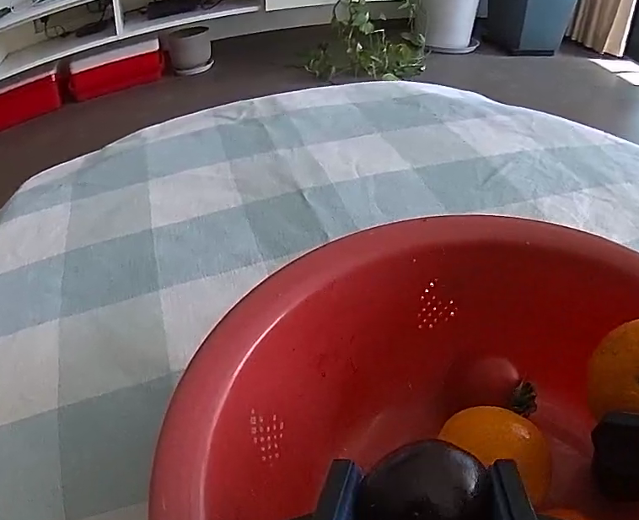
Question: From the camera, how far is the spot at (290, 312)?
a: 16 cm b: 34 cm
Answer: a

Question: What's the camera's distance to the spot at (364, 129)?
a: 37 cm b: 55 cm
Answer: a

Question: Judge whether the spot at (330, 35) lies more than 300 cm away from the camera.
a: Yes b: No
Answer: b

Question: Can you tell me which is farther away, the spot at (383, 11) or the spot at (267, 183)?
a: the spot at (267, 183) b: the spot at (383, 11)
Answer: b

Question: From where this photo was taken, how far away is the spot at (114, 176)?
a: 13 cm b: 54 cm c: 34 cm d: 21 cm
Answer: c

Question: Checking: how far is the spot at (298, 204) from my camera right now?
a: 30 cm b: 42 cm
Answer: a

